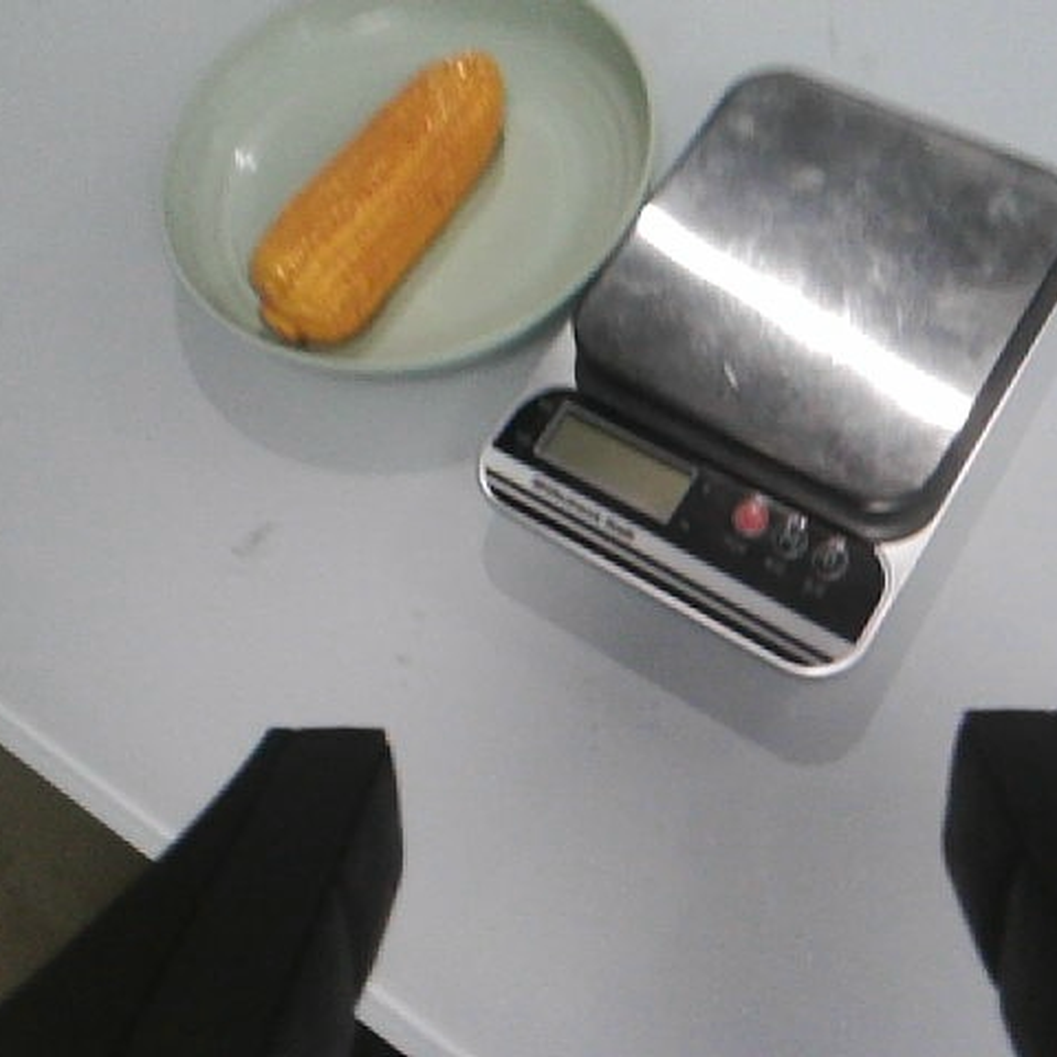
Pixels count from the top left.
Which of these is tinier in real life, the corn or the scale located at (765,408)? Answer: the corn
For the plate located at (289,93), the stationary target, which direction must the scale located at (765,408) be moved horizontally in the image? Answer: left
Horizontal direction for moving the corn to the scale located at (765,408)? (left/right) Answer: right
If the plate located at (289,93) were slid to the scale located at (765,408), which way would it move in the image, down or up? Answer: down
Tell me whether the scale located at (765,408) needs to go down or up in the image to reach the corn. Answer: up
